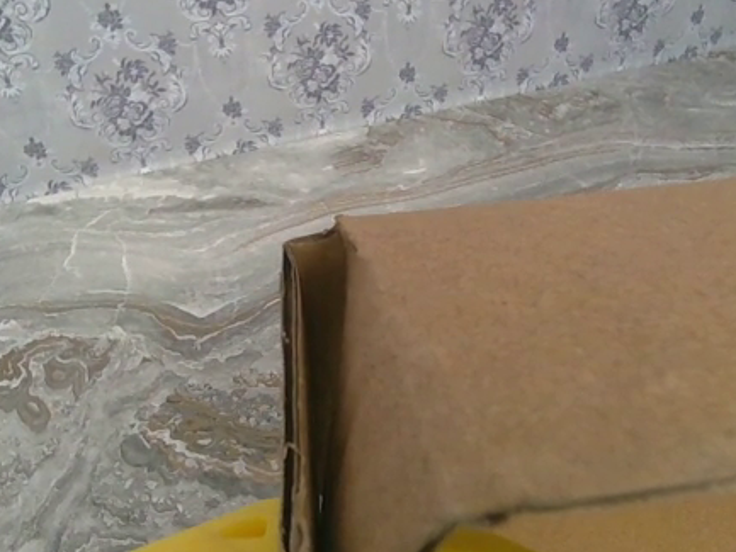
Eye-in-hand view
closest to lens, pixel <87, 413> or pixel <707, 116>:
Pixel <87, 413>
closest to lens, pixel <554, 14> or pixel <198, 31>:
Pixel <198, 31>
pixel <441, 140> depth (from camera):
401mm
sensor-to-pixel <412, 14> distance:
408mm
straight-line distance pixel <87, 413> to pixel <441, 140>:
252mm
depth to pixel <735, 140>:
403mm
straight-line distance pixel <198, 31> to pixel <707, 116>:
310mm
